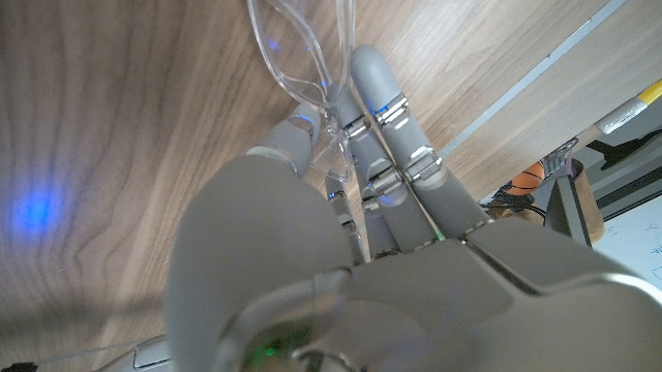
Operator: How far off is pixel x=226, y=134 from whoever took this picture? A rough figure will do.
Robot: 15 centimetres
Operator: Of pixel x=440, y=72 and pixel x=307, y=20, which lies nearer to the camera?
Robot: Pixel x=307, y=20
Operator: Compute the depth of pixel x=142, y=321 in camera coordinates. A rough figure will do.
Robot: 34 centimetres
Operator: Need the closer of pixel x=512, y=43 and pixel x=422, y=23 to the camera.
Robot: Pixel x=422, y=23
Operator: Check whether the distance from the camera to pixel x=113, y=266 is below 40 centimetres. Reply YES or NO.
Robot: YES
